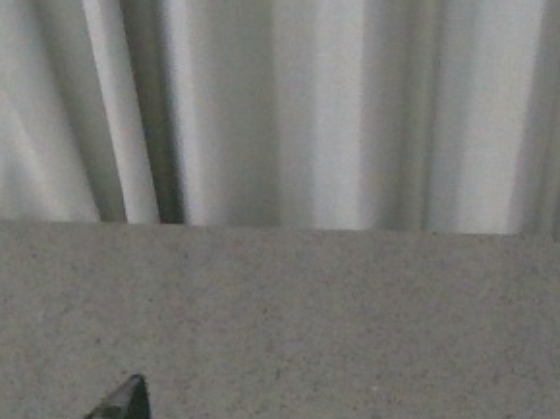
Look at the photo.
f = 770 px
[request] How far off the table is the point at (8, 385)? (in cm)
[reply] 0.0 centimetres
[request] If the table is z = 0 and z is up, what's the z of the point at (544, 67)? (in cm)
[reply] 15.4 centimetres
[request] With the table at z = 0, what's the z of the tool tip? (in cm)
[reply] 28.4 centimetres
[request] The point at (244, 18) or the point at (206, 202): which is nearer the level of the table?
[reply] The point at (206, 202)
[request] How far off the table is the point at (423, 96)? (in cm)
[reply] 11.4 centimetres
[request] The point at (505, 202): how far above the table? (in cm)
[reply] 3.1 centimetres
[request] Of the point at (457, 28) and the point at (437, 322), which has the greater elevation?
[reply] The point at (457, 28)
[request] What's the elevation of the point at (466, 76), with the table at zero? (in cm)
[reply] 13.6 centimetres
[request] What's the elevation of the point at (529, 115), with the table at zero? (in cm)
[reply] 11.4 centimetres
